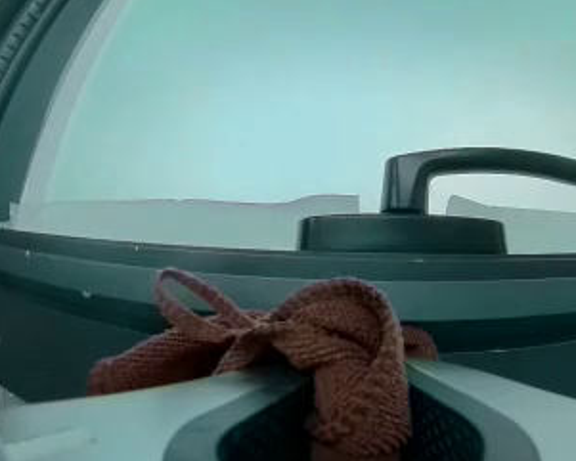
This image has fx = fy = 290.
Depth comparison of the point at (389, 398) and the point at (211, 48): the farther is the point at (211, 48).
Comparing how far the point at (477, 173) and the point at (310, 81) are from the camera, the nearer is the point at (477, 173).
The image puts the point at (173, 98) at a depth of 24.9 centimetres.
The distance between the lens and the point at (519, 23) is 18.9 centimetres.
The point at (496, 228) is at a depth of 12.8 centimetres.
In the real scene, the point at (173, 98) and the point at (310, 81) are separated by 12.6 centimetres, point to point.
